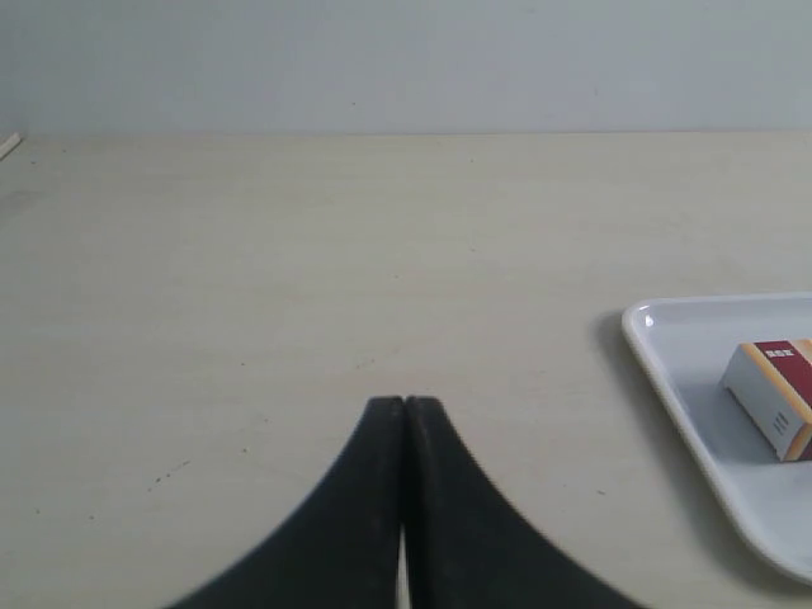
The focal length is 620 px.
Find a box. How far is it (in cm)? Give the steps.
Position in the image: (777, 392)
Edge pixels: (766, 341), (766, 439)
Size in the image = 439 - 341 = 98 px
Physical size ~ 5.2 cm
Distance from the camera = focal length * physical size / size in the image = 620 * 5.2 / 98 = 32.9 cm
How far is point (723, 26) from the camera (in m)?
0.62
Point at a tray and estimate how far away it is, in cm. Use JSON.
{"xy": [673, 382], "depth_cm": 36.8}
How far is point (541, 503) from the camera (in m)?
0.30
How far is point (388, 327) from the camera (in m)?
0.41
